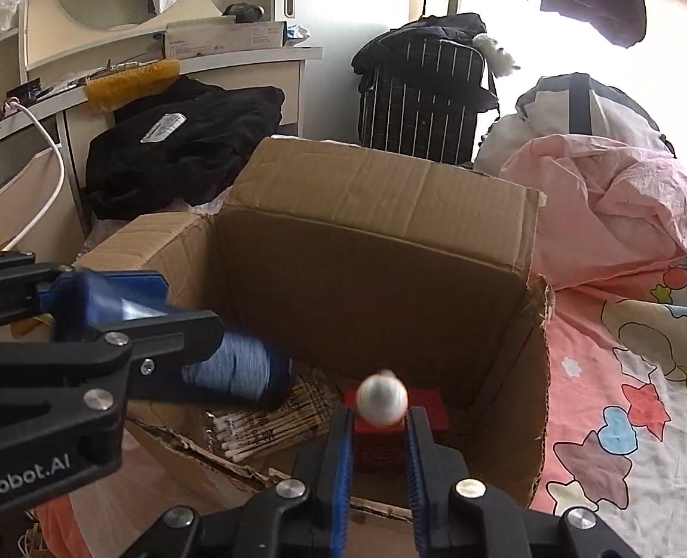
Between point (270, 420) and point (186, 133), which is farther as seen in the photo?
point (186, 133)

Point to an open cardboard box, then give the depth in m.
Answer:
[377, 230], 0.242 m

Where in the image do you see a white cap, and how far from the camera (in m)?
(383, 397), 0.112 m

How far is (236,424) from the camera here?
272 mm

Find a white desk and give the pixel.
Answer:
(73, 101)

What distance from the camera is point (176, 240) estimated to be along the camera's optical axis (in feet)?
0.818

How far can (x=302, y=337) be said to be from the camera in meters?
0.325

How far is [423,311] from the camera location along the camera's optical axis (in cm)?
25.6

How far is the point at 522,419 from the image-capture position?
0.531 feet

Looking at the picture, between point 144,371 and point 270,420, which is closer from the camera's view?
point 144,371

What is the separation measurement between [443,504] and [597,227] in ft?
1.570

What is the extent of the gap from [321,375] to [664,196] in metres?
0.490

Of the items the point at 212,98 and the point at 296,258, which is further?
the point at 212,98

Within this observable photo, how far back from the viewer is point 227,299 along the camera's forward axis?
0.324m

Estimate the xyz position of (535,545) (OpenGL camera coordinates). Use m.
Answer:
(0.040, -0.055, -0.054)

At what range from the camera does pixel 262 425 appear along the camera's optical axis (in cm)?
27.7

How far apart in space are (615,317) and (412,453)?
0.484m

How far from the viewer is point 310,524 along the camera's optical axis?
0.067m

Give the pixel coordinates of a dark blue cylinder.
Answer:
(240, 369)

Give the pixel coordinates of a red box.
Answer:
(435, 413)

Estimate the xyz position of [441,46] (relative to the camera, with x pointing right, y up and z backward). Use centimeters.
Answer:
(21.0, 55.5, -71.3)

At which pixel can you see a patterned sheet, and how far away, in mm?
(646,397), 308 mm

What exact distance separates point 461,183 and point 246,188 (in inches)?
6.46
